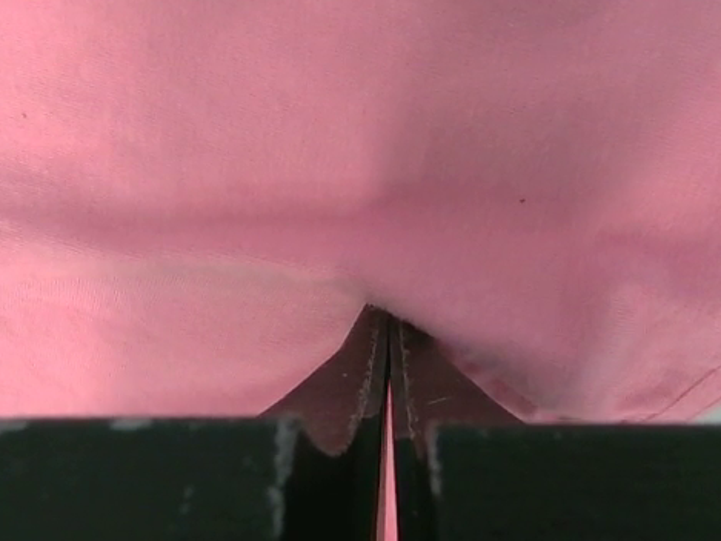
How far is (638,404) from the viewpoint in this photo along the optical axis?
0.15 metres

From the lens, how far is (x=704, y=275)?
12.8 centimetres

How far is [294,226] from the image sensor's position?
0.447ft

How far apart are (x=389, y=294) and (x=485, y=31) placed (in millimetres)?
58

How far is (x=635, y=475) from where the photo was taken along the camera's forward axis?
33mm

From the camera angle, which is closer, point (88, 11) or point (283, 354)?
point (88, 11)

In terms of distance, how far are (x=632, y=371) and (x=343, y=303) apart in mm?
72

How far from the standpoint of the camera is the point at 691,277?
0.13 m

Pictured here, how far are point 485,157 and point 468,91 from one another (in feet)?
0.05

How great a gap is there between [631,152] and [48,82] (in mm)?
123

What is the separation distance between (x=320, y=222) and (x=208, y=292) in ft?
0.12

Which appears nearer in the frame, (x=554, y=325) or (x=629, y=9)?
(x=629, y=9)

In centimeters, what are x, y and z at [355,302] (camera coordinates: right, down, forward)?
(-0.1, 0.7, 13.9)

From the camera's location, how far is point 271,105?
0.412 feet

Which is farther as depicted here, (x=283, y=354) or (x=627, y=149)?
(x=283, y=354)

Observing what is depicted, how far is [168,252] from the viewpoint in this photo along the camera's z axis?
144 mm

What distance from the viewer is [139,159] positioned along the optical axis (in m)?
0.14

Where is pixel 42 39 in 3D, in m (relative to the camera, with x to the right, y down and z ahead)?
(-0.066, -0.048, 0.126)

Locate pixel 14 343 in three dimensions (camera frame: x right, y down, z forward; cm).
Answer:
(-9.2, 1.9, 16.5)

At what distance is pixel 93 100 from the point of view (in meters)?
0.13

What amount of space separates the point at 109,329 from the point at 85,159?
4.6cm
